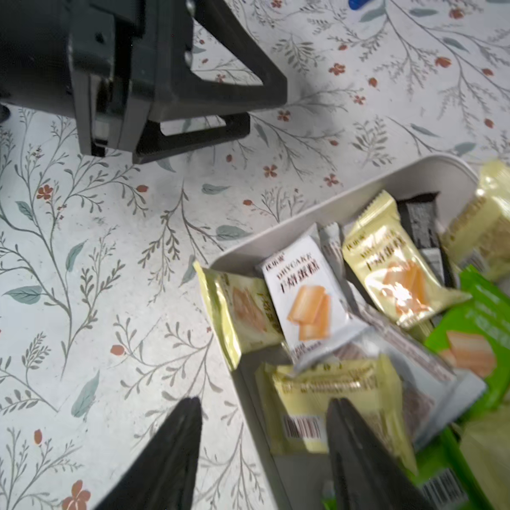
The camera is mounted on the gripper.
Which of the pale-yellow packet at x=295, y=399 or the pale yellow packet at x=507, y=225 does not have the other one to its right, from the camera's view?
the pale yellow packet
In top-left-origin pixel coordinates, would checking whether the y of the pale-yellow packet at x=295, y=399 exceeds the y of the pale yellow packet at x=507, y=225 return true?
yes
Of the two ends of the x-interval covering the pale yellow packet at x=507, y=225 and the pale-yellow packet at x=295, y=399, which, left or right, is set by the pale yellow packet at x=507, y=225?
right
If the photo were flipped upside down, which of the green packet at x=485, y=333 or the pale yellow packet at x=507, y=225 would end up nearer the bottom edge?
the pale yellow packet
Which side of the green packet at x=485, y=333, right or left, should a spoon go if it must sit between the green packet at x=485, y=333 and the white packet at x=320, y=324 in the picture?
left
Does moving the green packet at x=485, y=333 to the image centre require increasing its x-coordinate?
no
